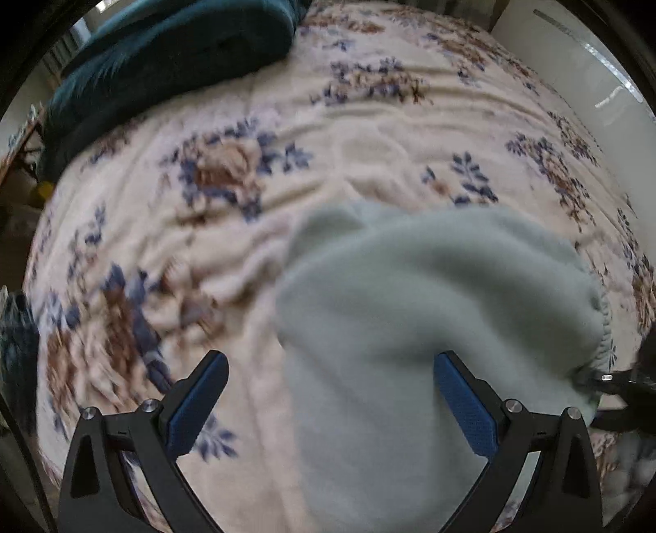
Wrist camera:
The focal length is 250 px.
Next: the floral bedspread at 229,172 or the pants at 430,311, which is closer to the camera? The pants.
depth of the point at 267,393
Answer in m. 0.206 m.
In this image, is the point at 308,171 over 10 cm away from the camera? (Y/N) Y.
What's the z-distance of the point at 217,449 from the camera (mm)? 185 mm.
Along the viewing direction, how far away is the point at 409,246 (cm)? 12.5 cm.
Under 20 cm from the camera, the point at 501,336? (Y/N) Y.
